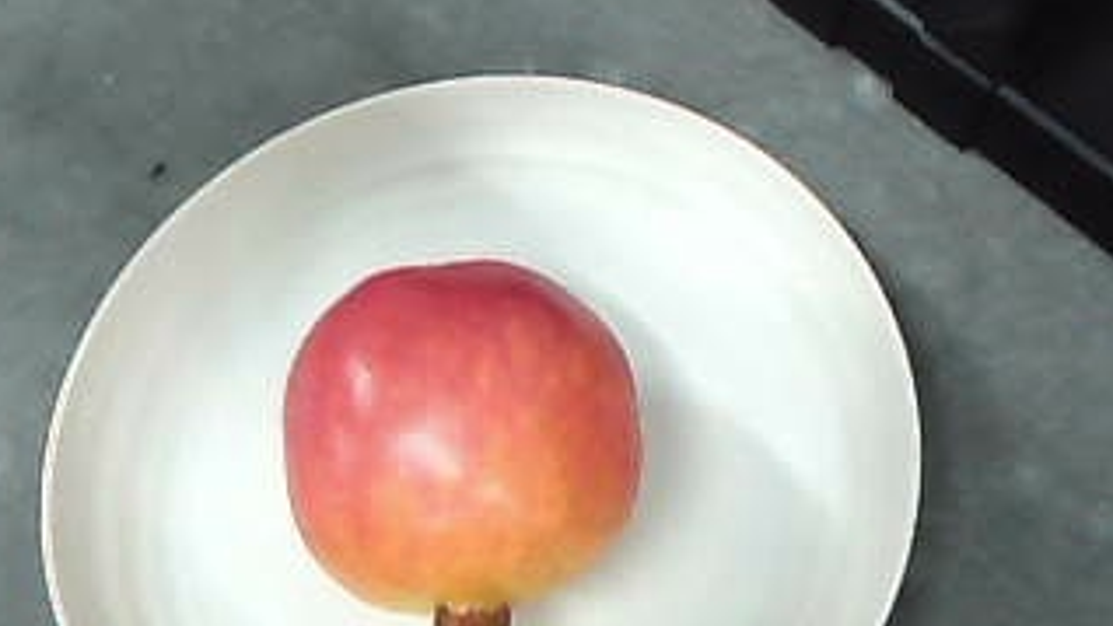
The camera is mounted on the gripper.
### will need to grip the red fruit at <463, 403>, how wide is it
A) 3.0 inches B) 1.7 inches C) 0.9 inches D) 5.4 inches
A)

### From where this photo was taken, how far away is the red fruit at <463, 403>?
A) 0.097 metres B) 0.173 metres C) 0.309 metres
C)

